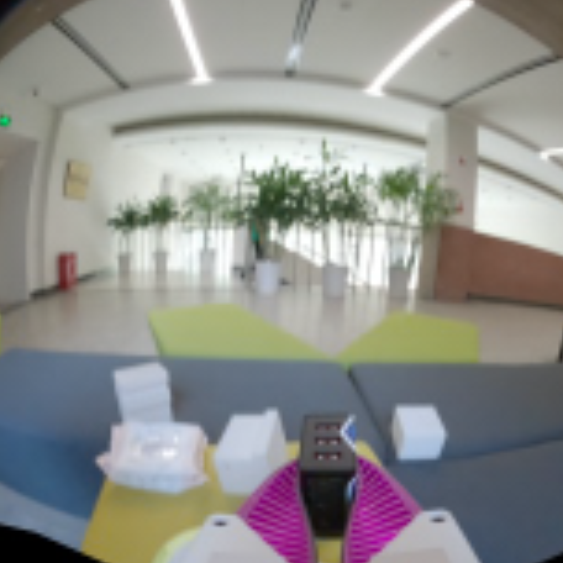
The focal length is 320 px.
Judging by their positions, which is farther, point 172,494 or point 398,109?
point 398,109

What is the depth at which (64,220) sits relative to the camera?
13.247ft

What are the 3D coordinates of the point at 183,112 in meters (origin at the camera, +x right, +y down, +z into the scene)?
(-1.739, -2.929, 4.800)

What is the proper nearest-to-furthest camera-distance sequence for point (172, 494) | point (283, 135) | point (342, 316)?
point (172, 494), point (342, 316), point (283, 135)

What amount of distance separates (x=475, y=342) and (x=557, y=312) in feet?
16.256

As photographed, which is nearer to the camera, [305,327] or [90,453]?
[90,453]

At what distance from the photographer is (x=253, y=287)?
14.648ft

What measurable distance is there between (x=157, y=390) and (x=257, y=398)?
0.238m

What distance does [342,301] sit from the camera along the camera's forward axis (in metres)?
3.818

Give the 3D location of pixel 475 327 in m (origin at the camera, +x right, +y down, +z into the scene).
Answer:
(0.936, 0.198, 1.357)

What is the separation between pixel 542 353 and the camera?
2.208 meters

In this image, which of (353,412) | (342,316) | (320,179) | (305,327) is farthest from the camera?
(320,179)

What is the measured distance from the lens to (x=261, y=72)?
3.624 meters

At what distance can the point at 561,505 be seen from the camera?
10.49 inches

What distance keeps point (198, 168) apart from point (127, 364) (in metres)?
6.496

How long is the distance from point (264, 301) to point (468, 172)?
356.5 centimetres

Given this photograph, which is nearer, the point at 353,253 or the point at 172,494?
the point at 172,494

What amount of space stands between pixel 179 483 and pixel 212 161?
6.978 metres

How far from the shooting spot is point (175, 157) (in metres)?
6.525

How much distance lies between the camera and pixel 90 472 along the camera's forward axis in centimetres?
49.8

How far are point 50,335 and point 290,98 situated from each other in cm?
439.2

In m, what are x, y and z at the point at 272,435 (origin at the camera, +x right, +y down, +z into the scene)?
(-0.016, 0.194, 0.381)

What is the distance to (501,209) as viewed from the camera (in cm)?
545.2
